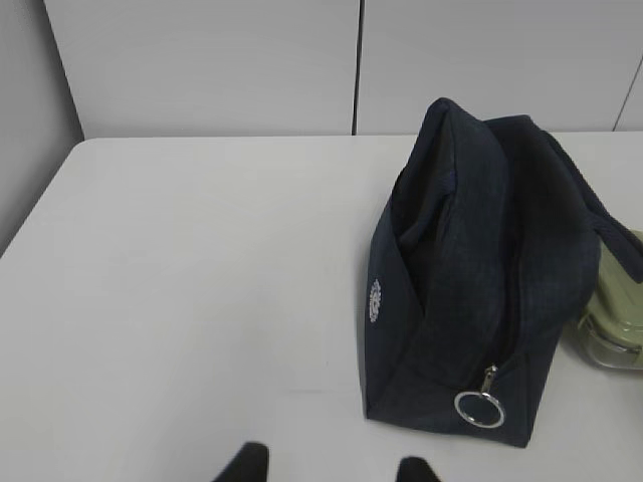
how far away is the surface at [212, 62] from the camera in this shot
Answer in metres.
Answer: 0.616 metres
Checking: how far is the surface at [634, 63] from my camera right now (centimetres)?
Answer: 65.4 centimetres
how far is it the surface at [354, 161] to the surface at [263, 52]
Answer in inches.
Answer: 6.9 inches
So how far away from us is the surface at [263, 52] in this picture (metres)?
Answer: 0.612 metres
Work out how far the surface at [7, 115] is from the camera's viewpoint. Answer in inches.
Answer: 21.1 inches
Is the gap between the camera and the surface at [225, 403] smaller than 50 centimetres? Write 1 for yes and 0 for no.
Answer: 1
